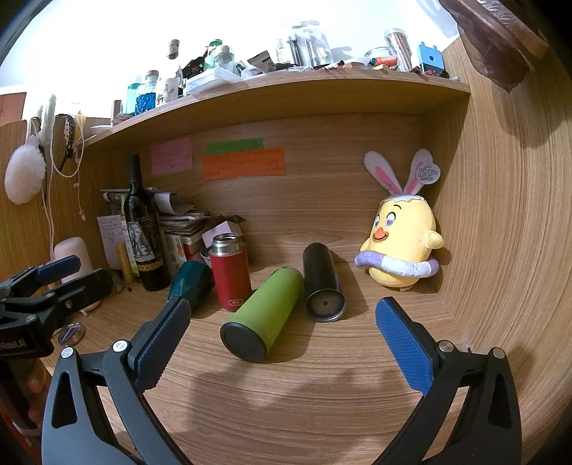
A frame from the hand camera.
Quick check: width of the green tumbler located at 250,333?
Roughly 0.060 m.

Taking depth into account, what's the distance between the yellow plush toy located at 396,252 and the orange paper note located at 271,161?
Roughly 0.331 m.

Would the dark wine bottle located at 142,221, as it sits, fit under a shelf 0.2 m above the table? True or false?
False.

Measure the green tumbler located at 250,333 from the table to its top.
Roughly 0.065 m.

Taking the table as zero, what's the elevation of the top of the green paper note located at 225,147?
Roughly 0.303 m.

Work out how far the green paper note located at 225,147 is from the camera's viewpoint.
Roughly 0.494 m.

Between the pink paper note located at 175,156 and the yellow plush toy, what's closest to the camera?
The yellow plush toy.

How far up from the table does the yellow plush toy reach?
Roughly 0.248 m.

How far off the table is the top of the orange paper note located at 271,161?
Roughly 0.267 m.

